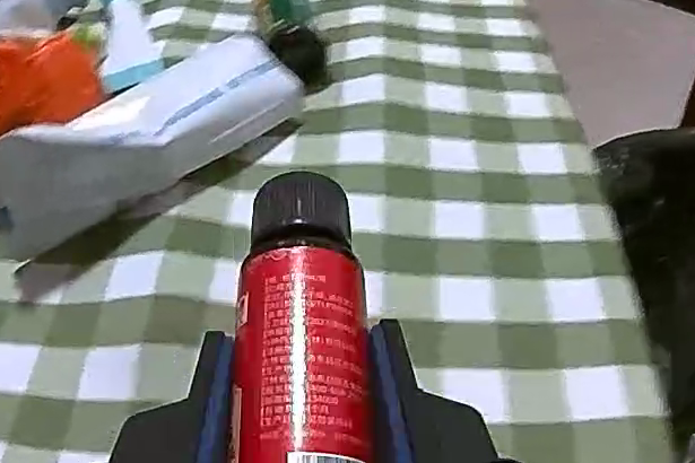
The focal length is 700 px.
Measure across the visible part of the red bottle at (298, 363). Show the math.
Physical span ≈ 2.2 cm
Endpoints: (232, 361), (370, 367)
Apparent span = sqrt((370 - 232)^2 + (367 - 361)^2) = 138 px
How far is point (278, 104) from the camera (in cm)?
21.5
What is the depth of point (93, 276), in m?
0.178
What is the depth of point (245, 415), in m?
0.100
